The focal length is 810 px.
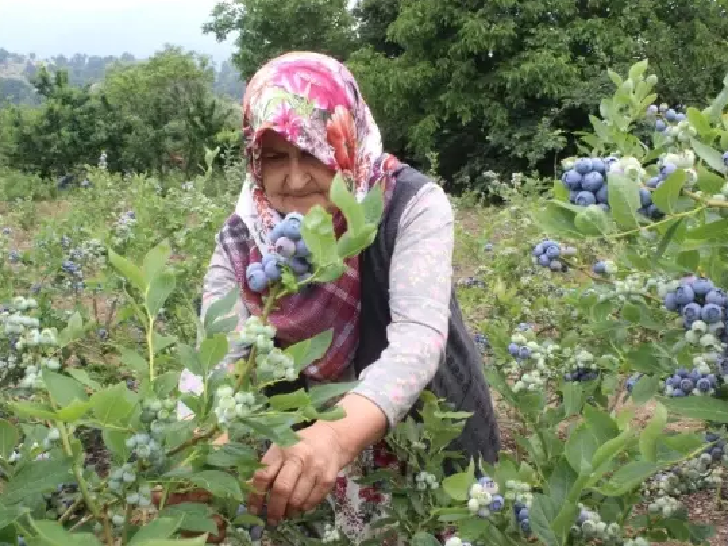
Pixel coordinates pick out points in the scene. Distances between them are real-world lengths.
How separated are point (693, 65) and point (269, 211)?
1447 cm

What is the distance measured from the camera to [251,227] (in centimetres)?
165

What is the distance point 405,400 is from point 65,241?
3471 millimetres

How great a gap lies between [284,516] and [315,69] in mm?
875

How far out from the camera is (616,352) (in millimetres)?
1460

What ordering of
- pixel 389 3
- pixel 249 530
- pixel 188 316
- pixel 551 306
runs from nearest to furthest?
1. pixel 249 530
2. pixel 188 316
3. pixel 551 306
4. pixel 389 3

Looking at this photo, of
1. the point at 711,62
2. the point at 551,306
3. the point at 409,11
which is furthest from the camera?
the point at 409,11

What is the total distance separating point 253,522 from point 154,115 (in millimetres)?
27985

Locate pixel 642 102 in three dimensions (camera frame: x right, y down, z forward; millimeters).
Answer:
(457, -281, 1328)

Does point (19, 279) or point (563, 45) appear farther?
point (563, 45)

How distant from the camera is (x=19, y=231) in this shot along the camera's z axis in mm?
9417

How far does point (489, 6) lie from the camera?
54.6ft

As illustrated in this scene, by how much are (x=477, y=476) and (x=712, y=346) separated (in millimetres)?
985

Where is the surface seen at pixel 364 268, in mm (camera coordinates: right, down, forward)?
(0, -9, 1604)

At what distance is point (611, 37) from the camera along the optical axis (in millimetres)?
15594

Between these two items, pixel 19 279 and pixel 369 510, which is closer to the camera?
pixel 369 510

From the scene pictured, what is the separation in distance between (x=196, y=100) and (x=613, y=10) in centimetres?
1251

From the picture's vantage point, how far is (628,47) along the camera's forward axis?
1539 cm

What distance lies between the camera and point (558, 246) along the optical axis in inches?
46.4

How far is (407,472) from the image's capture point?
60.8 inches

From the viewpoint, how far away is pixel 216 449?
924 mm

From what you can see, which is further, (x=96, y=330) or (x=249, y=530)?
(x=96, y=330)

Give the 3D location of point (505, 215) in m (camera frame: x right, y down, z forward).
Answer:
(0.79, -0.32, 4.53)
